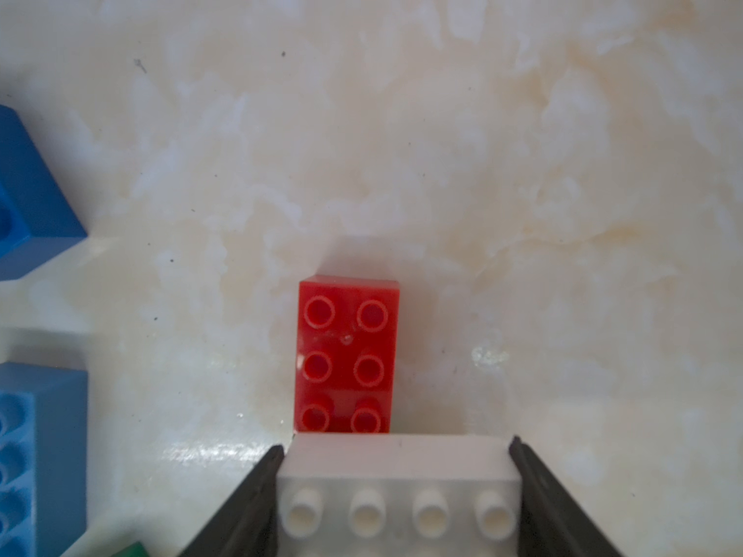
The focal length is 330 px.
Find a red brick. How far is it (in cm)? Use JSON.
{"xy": [347, 355], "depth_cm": 10.2}
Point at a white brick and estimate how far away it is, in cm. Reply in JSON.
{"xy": [397, 488], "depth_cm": 7.4}
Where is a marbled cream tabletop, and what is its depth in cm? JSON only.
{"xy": [599, 204], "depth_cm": 12.1}
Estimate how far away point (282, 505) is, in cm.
7.4
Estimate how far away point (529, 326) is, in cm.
12.5
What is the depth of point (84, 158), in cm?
11.8
